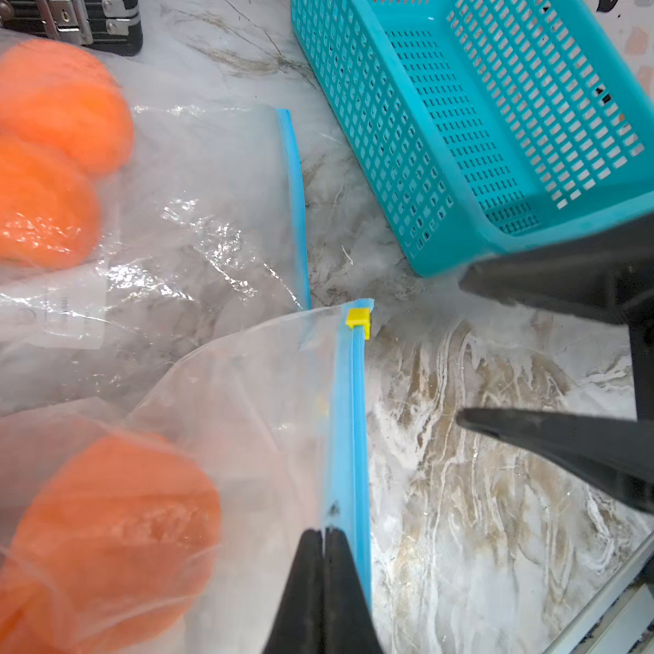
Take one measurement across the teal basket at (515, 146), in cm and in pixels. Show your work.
True span ≈ 24.9 cm
Edges: (360, 161), (607, 38)
Span in the image = √((607 - 360)² + (161 - 38)²) = 276 px
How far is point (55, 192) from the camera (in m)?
0.179
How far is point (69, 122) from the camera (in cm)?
19.5
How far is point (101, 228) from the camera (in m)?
0.214
